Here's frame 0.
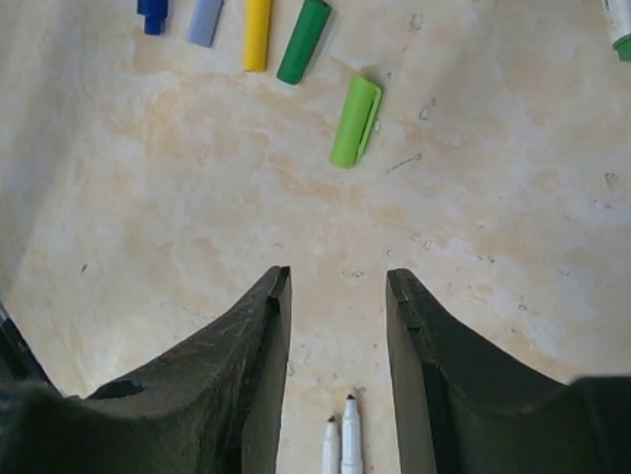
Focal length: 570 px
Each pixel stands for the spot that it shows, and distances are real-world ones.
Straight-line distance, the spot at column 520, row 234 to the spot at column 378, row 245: 6.5 centimeters.
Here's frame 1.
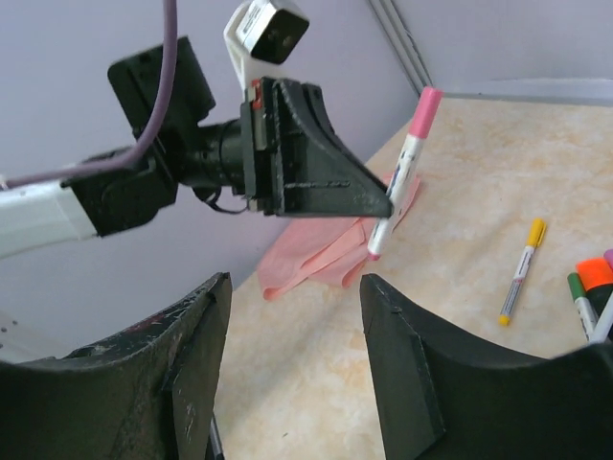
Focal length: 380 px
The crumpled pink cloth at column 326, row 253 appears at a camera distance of 65.7 centimeters.
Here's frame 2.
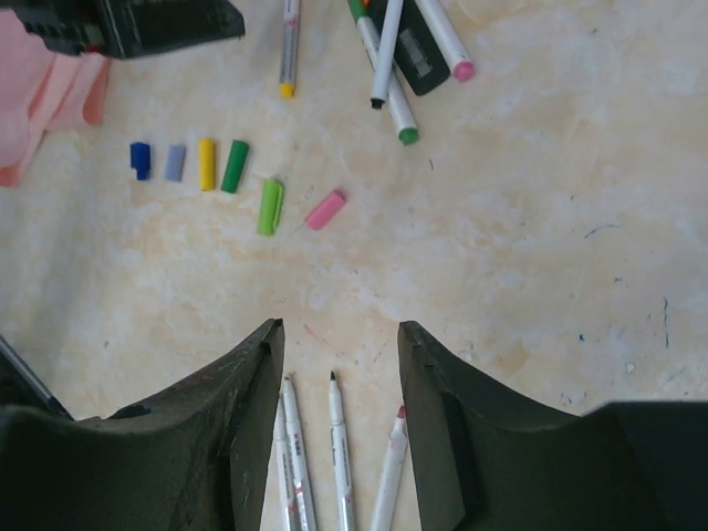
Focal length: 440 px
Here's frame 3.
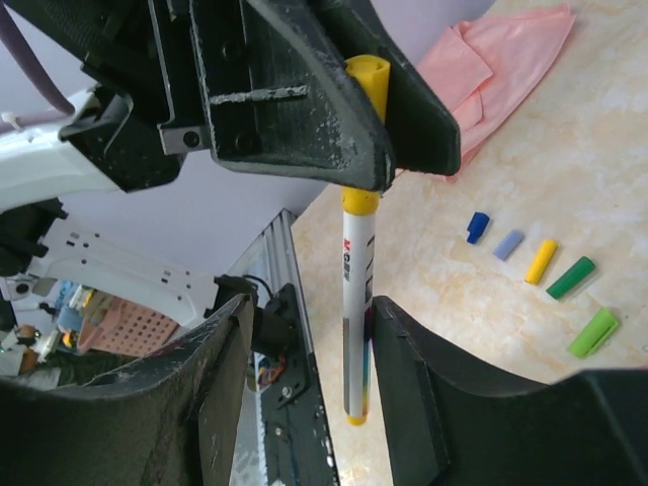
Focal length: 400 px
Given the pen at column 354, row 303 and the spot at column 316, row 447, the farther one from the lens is the spot at column 316, row 447.
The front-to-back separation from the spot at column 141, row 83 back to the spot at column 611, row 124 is 13.2 centimeters.
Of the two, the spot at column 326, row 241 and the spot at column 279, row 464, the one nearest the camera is the spot at column 279, row 464.
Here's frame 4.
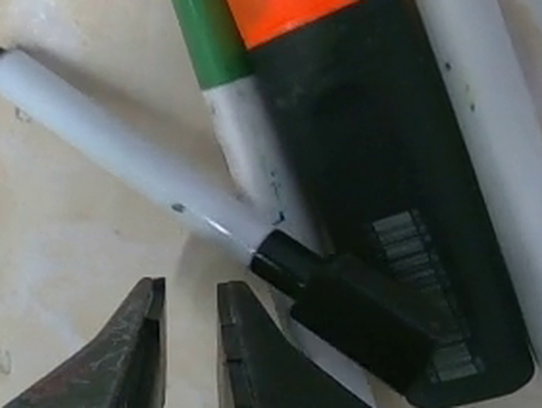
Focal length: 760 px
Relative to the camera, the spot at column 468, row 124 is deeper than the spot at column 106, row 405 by 4.4 centimeters.
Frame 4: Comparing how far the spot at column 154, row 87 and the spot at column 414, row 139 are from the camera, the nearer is the spot at column 414, row 139.
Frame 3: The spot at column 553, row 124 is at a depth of 41.0 centimeters.
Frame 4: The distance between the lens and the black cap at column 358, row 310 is 13.1 centimeters.
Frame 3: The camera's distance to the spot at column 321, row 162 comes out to 10.6 centimeters.
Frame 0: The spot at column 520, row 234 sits 22.0 centimeters from the camera.
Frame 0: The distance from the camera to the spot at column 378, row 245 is 25.9 centimeters.
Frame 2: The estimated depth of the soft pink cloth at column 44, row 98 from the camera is 47.1 centimeters.
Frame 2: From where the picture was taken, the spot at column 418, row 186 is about 27.7 centimeters away.
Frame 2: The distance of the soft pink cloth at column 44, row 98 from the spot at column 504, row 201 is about 50.3 centimeters.
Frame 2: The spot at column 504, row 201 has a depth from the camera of 25.2 centimeters.
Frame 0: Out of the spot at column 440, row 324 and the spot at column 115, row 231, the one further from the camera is the spot at column 115, row 231.
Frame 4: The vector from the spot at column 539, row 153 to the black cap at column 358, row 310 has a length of 4.0 centimeters.
